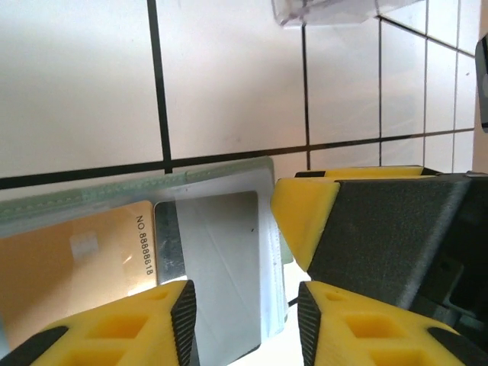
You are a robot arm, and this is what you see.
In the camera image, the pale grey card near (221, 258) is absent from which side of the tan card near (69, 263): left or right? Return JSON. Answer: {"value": "left"}
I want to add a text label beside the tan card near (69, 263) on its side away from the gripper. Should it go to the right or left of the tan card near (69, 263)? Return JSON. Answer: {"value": "left"}
